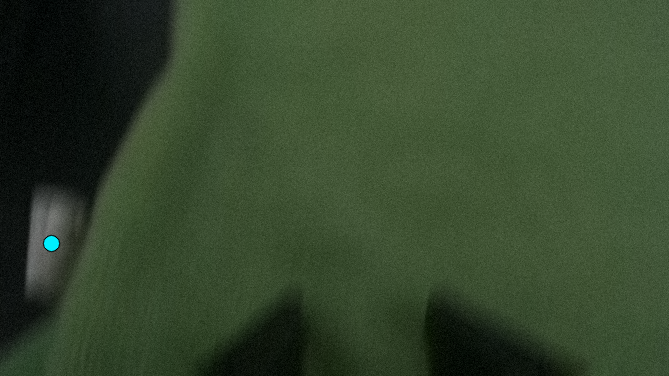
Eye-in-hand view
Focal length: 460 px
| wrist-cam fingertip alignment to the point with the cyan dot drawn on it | 0.081 m left, 0.014 m up |
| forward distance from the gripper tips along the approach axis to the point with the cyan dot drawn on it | 0.015 m |
